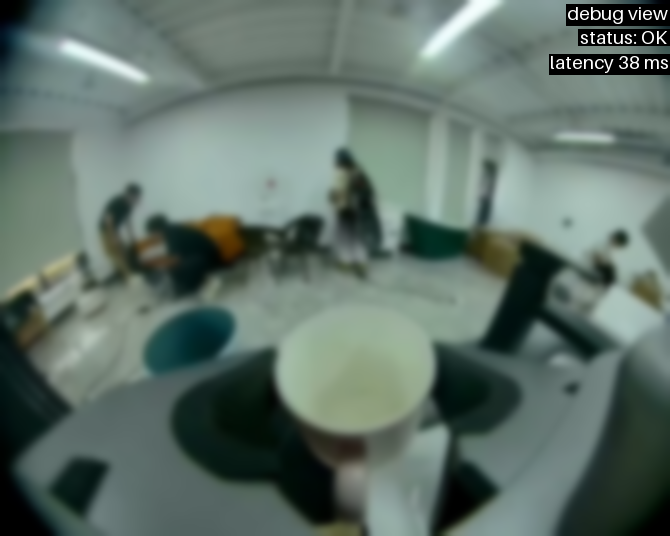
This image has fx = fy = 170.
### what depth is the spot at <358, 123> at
Roughly 2.11 metres.

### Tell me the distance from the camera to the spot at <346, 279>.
Roughly 1.95 metres.

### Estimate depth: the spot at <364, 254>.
Roughly 2.14 metres.

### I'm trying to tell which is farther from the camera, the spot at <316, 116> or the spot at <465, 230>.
The spot at <465, 230>.

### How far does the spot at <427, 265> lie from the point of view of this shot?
Roughly 2.28 metres.

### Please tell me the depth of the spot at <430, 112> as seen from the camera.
Roughly 2.06 metres.

